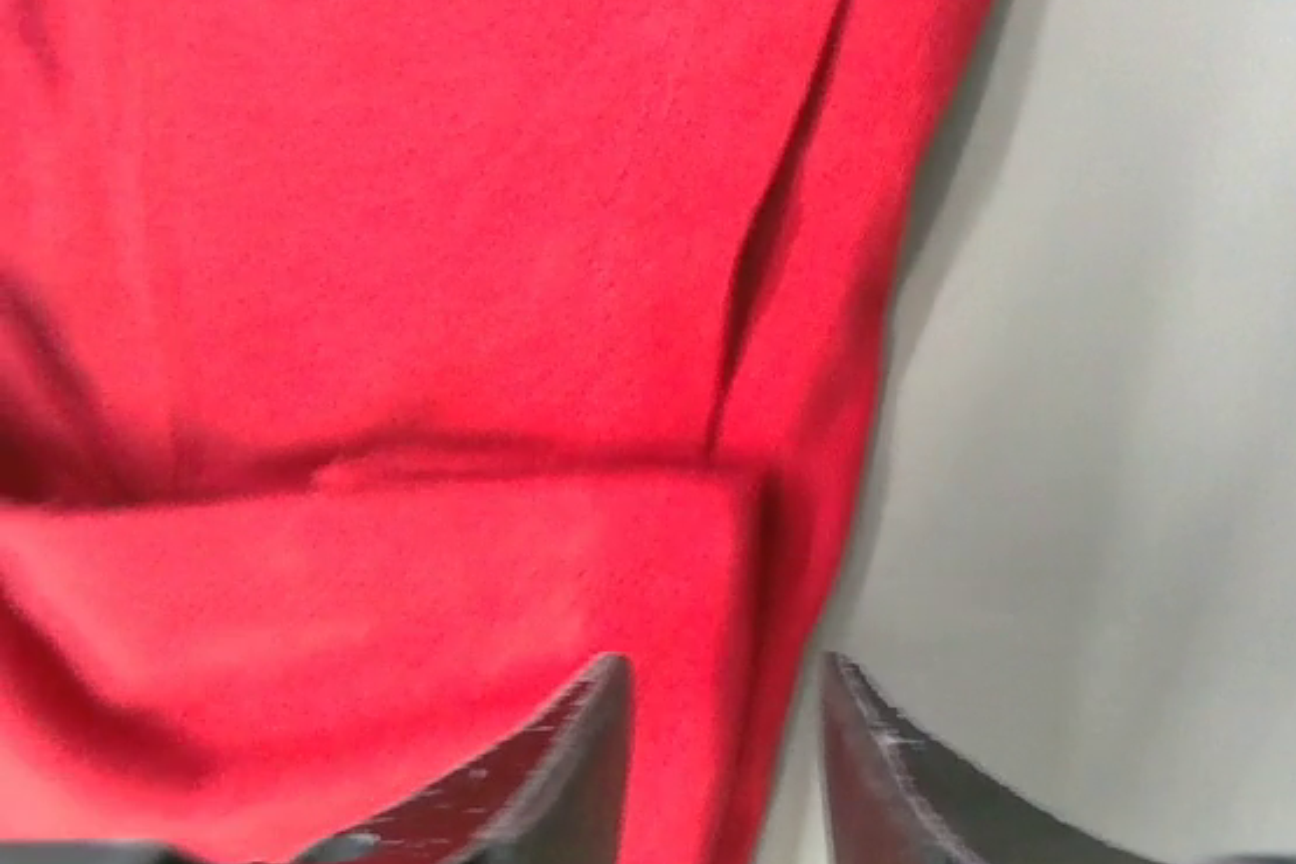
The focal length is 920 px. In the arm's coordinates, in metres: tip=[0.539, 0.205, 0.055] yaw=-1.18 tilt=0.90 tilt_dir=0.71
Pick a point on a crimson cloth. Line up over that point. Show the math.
Crimson cloth: at (444, 311)
Where the gripper would land: (765, 654)
Offset right in the picture ≈ -0.064 m
Offset up in the picture ≈ 0.065 m
Picture right, in the arm's axes = (cos(yaw), sin(yaw)) = (cos(-1.18), sin(-1.18)) = (0.381, -0.925)
Picture up, in the arm's axes = (-sin(yaw), cos(yaw)) = (0.925, 0.381)
Move = offset right * picture right + offset up * picture up = -0.064 * (0.381, -0.925) + 0.065 * (0.925, 0.381) = (0.036, 0.084) m
New position = tip + move = (0.539, 0.205) + (0.036, 0.084) = (0.575, 0.289) m
Distance to move = sqrt(0.036^2 + 0.084^2) = 0.091 m
Lined up before moving (within 0.02 m)? 0.091 >= 0.02, so no
